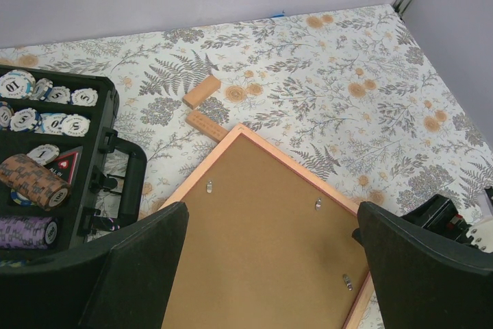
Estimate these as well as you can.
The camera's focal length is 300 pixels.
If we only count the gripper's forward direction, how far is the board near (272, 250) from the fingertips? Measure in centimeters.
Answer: 11.1 cm
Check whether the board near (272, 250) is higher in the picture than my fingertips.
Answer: No
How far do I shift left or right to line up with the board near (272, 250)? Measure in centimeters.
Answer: Left: 0.8 cm
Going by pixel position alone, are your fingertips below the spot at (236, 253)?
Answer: No
